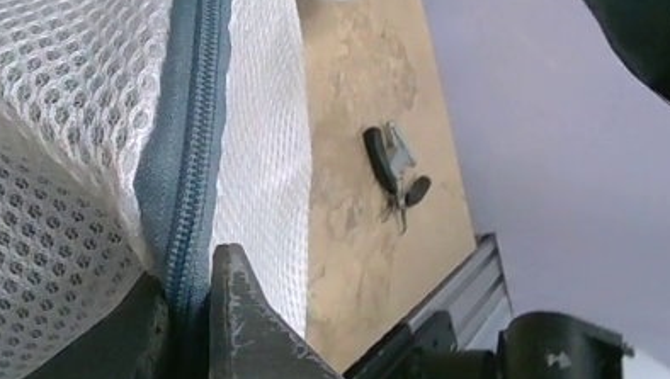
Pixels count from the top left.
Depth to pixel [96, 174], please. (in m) Estimated at 0.117 m.
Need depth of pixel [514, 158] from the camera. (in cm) Maybe 81.9 cm.
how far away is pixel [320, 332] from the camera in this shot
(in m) It's roughly 0.499 m from the lens.
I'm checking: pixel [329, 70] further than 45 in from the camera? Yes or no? No
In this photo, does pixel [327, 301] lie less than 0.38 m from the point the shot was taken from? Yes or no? No
